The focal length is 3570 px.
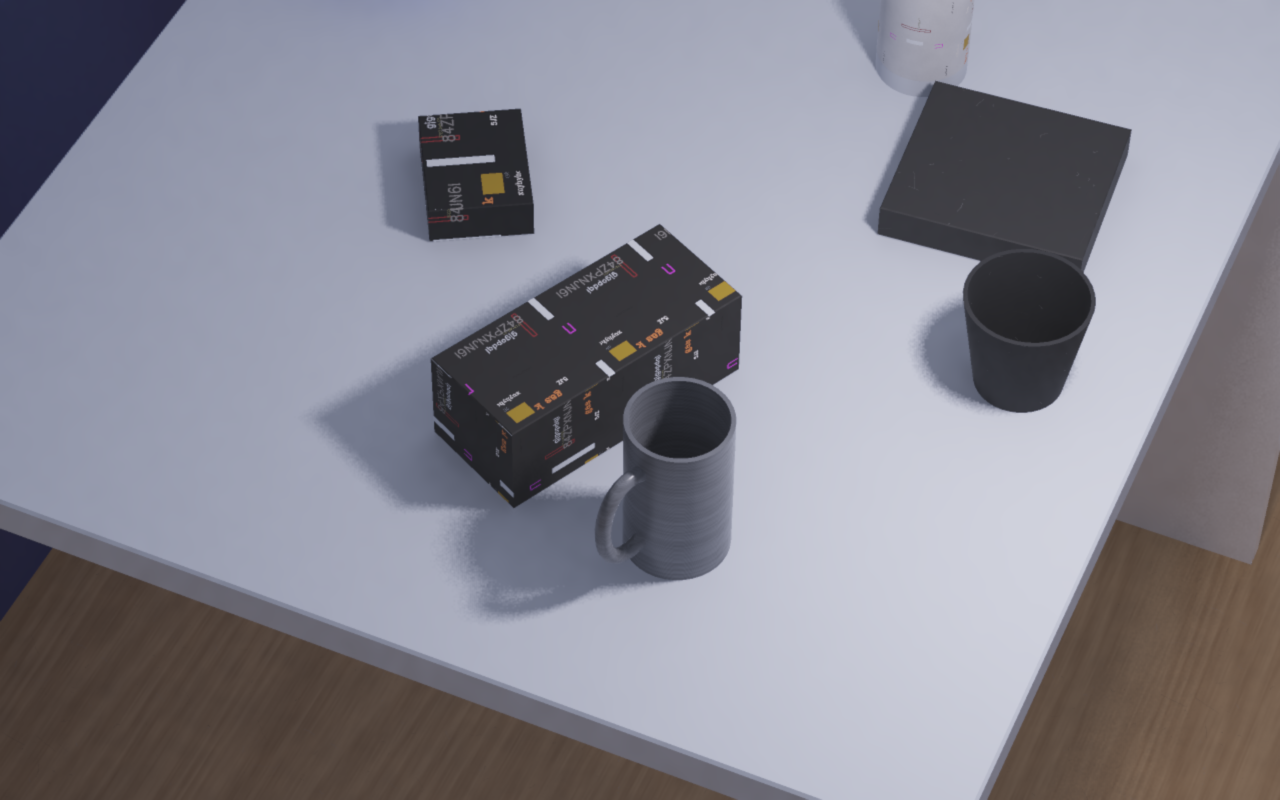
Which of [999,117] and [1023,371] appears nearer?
[1023,371]

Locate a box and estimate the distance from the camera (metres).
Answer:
(582,362), 2.214 metres

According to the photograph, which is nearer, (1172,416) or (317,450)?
(317,450)

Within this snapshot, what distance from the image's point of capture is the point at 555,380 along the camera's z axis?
220.4 centimetres

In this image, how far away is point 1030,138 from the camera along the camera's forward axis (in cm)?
241.1

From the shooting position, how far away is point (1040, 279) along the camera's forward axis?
2282mm

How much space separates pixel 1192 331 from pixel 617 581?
0.430 metres

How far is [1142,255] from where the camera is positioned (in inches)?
93.57

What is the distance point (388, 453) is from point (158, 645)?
85.4 cm

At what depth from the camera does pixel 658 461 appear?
2111 mm

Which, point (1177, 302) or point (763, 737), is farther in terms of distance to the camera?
point (1177, 302)

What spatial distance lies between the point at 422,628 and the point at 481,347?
183 millimetres

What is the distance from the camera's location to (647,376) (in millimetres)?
2237

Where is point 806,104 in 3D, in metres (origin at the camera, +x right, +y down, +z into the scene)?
(0.115, -0.204, 2.469)

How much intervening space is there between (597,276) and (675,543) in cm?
19.8

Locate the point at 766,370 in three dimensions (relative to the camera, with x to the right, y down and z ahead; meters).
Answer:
(0.082, -0.019, 2.306)

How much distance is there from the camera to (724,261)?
2.370 metres

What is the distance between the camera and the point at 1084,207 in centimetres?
236.9
